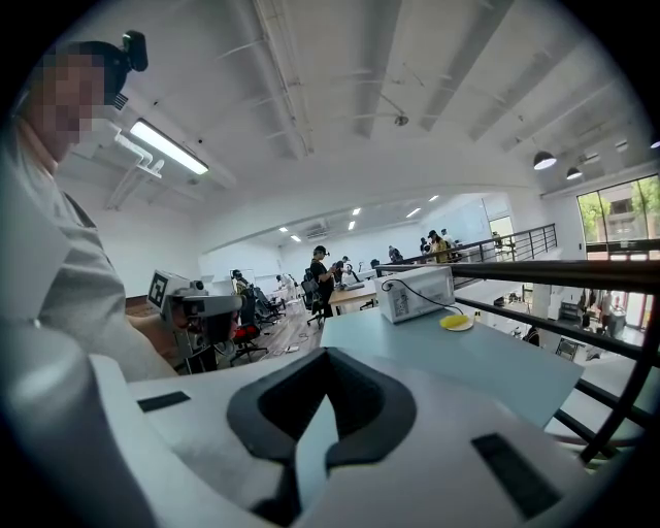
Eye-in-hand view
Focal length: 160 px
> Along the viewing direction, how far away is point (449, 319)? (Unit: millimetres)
623
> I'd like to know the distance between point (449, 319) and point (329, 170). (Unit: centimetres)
288.7
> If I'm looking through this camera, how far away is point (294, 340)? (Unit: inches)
102.2
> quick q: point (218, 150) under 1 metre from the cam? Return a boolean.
false
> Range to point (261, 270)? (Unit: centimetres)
508.1
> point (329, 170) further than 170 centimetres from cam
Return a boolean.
true
